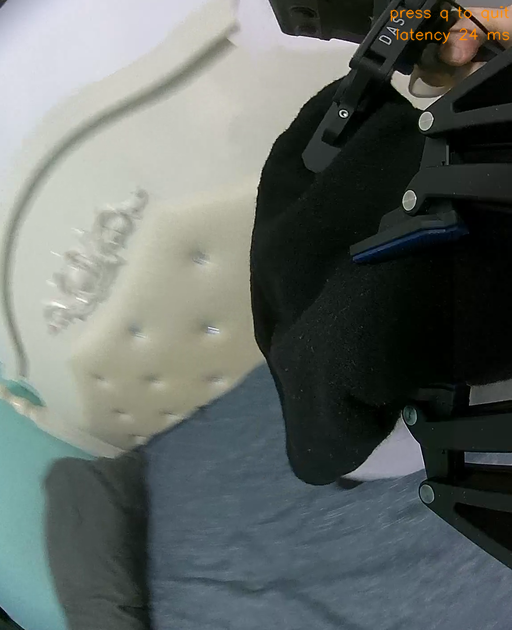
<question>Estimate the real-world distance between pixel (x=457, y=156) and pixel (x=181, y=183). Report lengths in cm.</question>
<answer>36.5 centimetres</answer>
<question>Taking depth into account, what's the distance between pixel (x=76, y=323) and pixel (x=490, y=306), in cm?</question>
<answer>61.2 centimetres</answer>
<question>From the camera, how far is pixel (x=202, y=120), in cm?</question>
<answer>29.7 centimetres</answer>
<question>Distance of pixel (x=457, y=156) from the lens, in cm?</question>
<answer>5.7 centimetres</answer>
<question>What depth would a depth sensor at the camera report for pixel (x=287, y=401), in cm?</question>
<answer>13.4 centimetres</answer>
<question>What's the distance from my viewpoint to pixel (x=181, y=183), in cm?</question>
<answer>35.0 centimetres</answer>
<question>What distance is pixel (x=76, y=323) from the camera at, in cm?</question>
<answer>48.2 centimetres</answer>
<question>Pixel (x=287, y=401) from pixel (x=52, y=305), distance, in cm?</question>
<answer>54.3 centimetres</answer>
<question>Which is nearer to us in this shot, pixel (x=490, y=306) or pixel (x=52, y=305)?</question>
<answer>Pixel (x=490, y=306)</answer>
